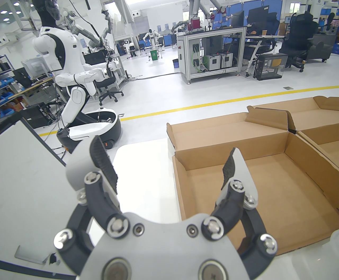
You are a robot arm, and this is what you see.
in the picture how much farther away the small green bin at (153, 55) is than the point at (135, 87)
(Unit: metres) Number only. 1.85
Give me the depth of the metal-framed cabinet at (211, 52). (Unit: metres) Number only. 2.75
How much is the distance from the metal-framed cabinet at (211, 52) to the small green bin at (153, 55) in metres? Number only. 3.20
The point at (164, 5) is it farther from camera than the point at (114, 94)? Yes
